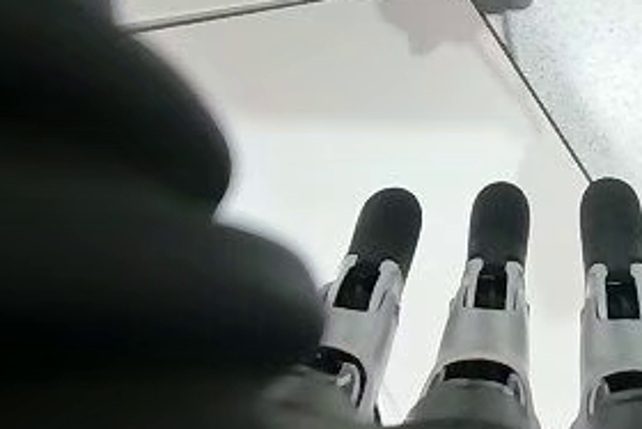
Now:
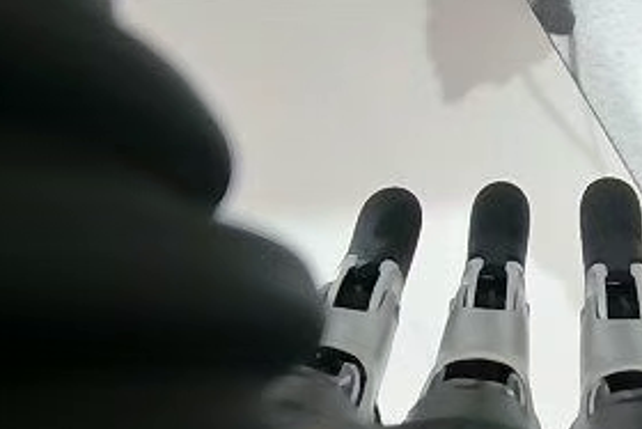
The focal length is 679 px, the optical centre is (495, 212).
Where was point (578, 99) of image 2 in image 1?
[525, 95]
